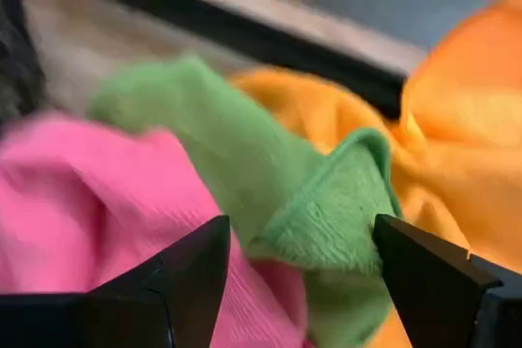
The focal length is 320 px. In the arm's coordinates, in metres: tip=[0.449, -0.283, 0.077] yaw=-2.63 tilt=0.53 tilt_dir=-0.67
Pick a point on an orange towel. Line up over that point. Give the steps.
Orange towel: pixel (484, 138)
Going straight down, the gripper lands at: (302, 228)
Gap right in the image ≈ 0.078 m
Gap up in the image ≈ 0.039 m
Image right, in the arm's axes = (cos(yaw), sin(yaw)) = (cos(-2.63), sin(-2.63)) = (-0.872, -0.490)
Image up, in the arm's axes = (-sin(yaw), cos(yaw)) = (0.490, -0.872)
Move = gap right × image right + gap up × image up = 0.078 × (-0.872, -0.490) + 0.039 × (0.490, -0.872) = (-0.049, -0.072) m
Target = tip + move = (0.449, -0.283) + (-0.049, -0.072) = (0.400, -0.355) m
Length of the move = √((-0.049)² + (-0.072)²) = 0.087 m
Lined up to begin with (within 0.02 m)? 0.087 ≥ 0.02, so no
